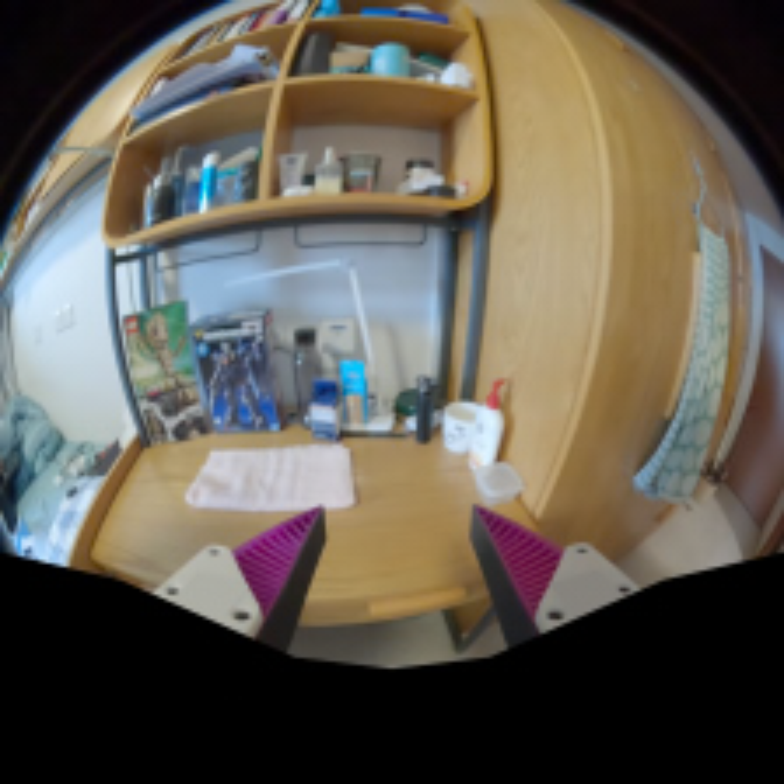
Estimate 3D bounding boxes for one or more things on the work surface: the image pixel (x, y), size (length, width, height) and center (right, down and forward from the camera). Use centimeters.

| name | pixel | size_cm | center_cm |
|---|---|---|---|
| clear plastic container | [498, 484] | [8.8, 7.5, 4.3] | [20.8, 19.0, 56.3] |
| white towel | [309, 474] | [34.8, 17.7, 2.0] | [-26.0, 18.0, 59.1] |

